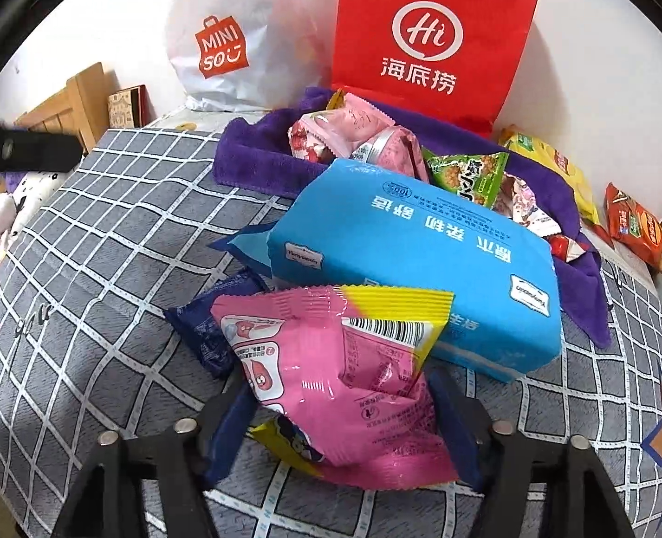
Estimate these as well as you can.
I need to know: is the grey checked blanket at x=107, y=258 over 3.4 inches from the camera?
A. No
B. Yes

B

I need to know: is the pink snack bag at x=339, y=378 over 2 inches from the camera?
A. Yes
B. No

A

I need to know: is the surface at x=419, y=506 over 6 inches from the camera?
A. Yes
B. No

B

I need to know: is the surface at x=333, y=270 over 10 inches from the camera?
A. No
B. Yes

A

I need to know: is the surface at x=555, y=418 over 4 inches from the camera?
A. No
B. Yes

B

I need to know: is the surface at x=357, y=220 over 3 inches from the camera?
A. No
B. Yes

B

